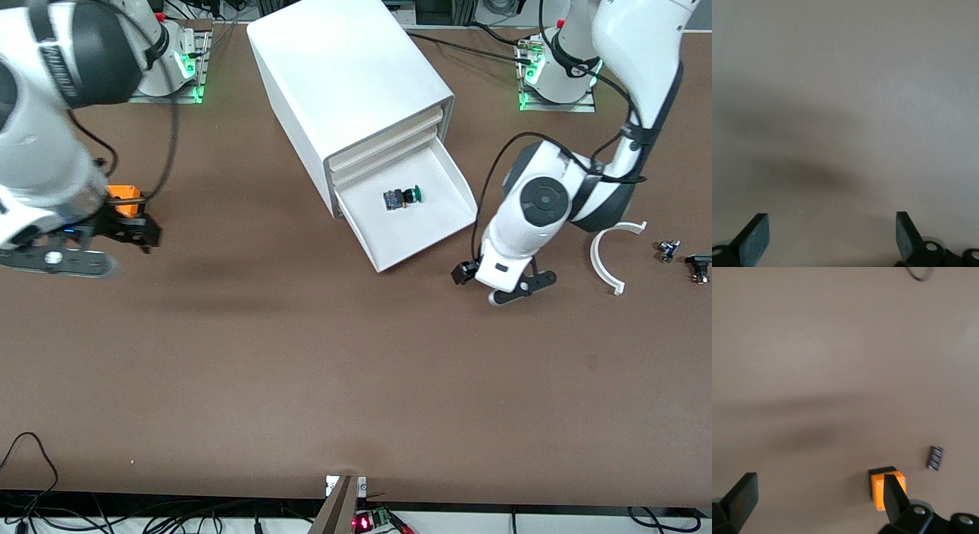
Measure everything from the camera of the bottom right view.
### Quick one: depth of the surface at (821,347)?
49.9 centimeters.

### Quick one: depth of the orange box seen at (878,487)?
50.7 centimeters.

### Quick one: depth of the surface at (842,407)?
52.7 centimeters.

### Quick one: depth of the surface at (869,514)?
58.0 centimeters.

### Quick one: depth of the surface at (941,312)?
54.3 centimeters.

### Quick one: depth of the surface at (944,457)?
60.1 centimeters.

